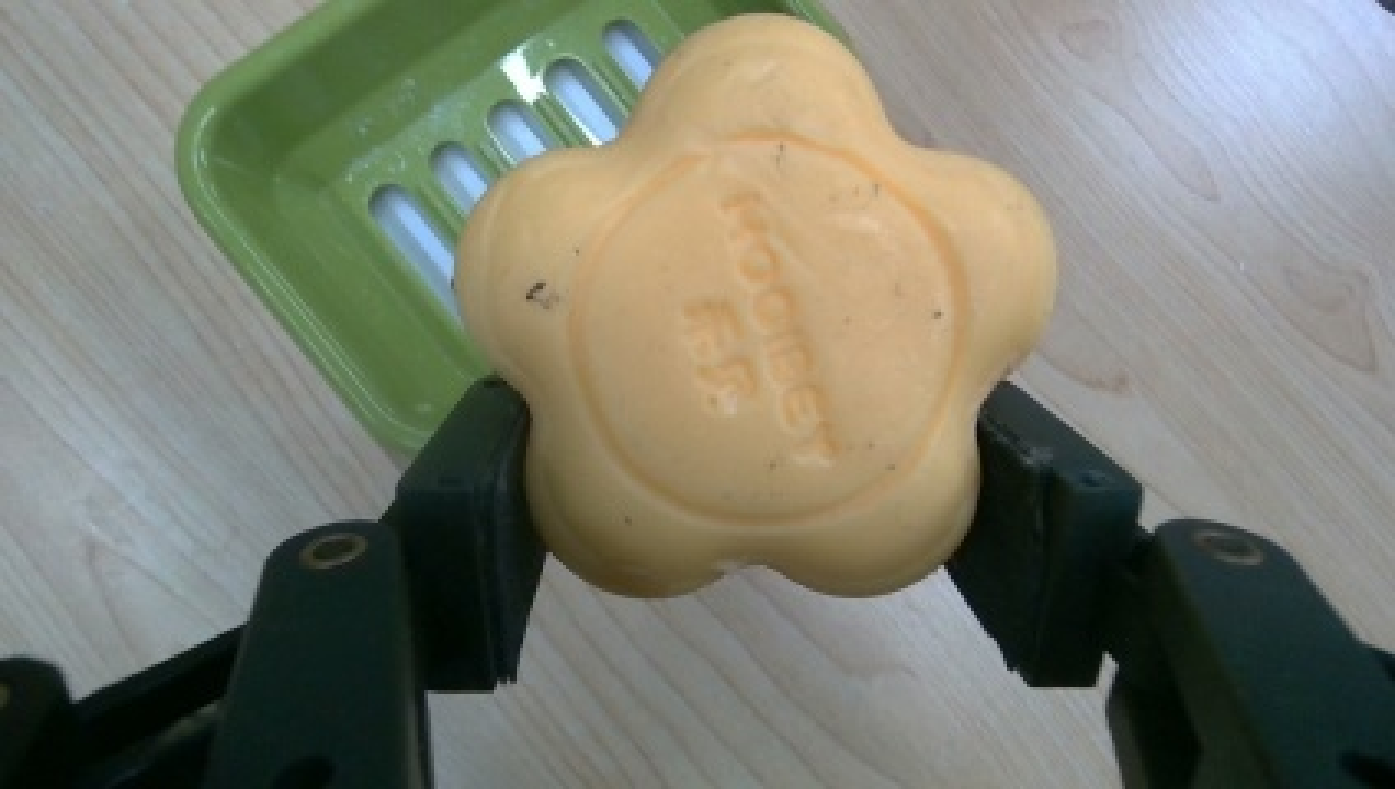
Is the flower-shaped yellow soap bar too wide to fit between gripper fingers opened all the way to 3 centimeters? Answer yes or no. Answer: yes
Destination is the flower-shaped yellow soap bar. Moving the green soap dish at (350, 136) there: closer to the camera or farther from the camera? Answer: closer
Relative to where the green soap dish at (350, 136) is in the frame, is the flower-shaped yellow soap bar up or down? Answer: down
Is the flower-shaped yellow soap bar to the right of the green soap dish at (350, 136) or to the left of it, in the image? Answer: right
